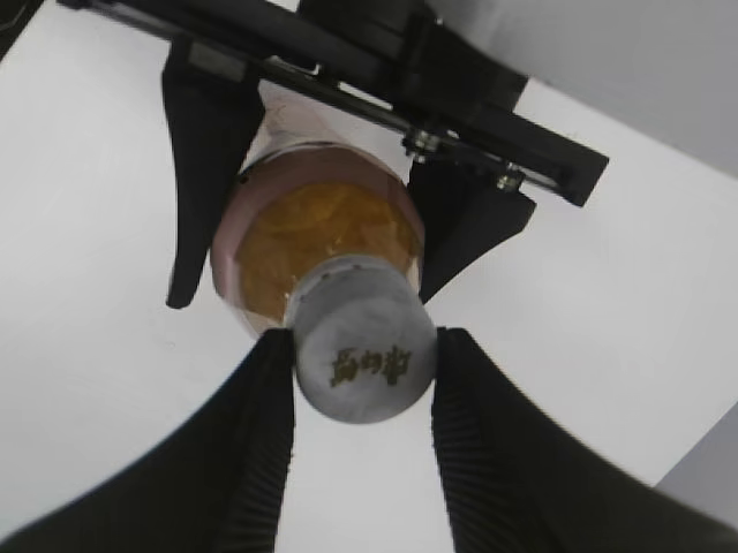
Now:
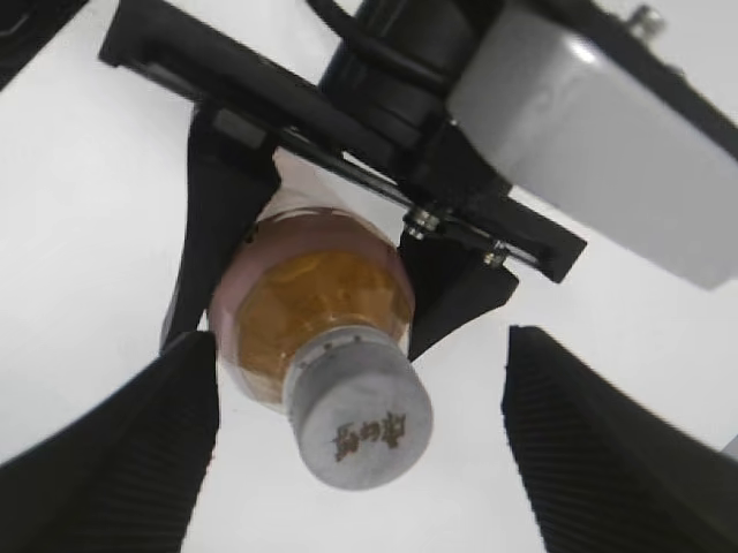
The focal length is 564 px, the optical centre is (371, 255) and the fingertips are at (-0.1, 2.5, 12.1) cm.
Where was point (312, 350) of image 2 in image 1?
[310, 281]
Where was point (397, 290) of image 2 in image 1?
[401, 220]
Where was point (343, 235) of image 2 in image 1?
[340, 166]
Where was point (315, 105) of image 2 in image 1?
[285, 21]
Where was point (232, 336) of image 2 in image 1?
[234, 279]
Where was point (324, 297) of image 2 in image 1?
[322, 229]
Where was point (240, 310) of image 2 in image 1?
[239, 250]
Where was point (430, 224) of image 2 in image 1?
[431, 144]
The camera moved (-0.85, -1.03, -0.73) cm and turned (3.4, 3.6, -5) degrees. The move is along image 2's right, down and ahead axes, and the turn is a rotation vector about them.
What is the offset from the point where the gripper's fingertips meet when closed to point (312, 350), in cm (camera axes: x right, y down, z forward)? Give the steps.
Match in image 1: (310, 281)
Lens distortion: small
With the camera's turn undone = (310, 281) rotated by (-3.4, -3.6, 5) degrees = (270, 308)
Parallax in x = 270 − 312 = -42 px
Pixels from centre = 270 − 371 = -101 px
Depth = (focal length × move right − pixels from centre × move ahead) / parallax = (564 × (-0.85) − (-101) × (-0.73)) / (-42) = (-479.4 − 73.73) / (-42) = -553.13 / (-42) = 13.2 cm
Right of the camera = (x − centre x) × depth / focal length = (312 − 371) × 13.2 / 564 = -1.4 cm
Down from the camera = (y − centre y) × depth / focal length = (350 − 255) × 13.2 / 564 = 2.2 cm
From the fingertips = (right, down, depth) − fingertips = (-1.4, 2.2, 13.2) − (-0.1, 2.5, 12.1) = (-1.3, -0.3, 1.1) cm
Between the fingers? maybe
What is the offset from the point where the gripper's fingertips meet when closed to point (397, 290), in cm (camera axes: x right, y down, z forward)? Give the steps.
Match in image 1: (401, 220)
Lens distortion: small
With the camera's turn undone = (401, 220) rotated by (-3.4, -3.6, 5) degrees = (367, 255)
Parallax in y = 255 − 290 = -35 px
Pixels from centre = 255 − 255 = 0 px
Depth = (focal length × move down − pixels from centre × move ahead) / parallax = (564 × (-1.03) − 0 × (-0.73)) / (-35) = (-580.92 − 0) / (-35) = -580.92 / (-35) = 16.6 cm
Right of the camera = (x − centre x) × depth / focal length = (397 − 371) × 16.6 / 564 = 0.8 cm
Down from the camera = (y − centre y) × depth / focal length = (290 − 255) × 16.6 / 564 = 1.0 cm
From the fingertips = (right, down, depth) − fingertips = (0.8, 1.0, 16.6) − (-0.1, 2.5, 12.1) = (0.9, -1.5, 4.5) cm
Between the fingers? no
